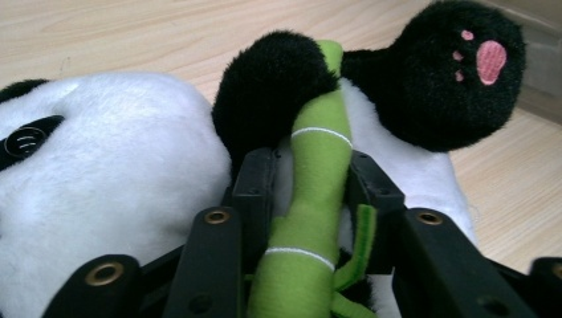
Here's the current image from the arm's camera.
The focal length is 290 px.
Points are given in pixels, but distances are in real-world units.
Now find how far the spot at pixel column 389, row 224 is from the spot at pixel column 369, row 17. 0.249 m
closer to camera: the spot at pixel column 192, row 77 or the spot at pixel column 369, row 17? the spot at pixel column 192, row 77
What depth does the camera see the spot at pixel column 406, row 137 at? 0.112 m
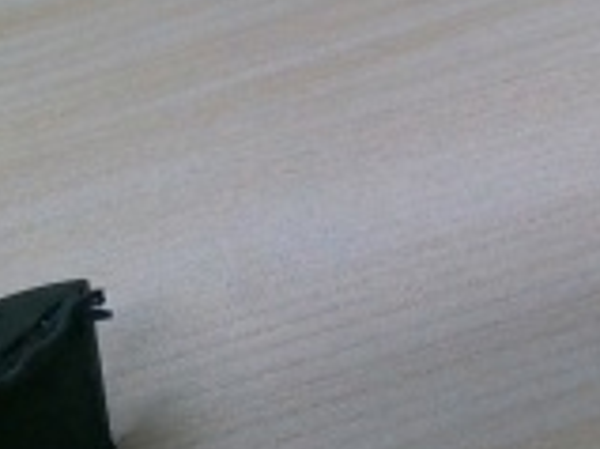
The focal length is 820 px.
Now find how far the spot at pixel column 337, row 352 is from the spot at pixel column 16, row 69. 0.069 m
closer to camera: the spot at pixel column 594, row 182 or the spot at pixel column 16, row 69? the spot at pixel column 594, row 182
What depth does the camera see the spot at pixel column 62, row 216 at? 0.120 m
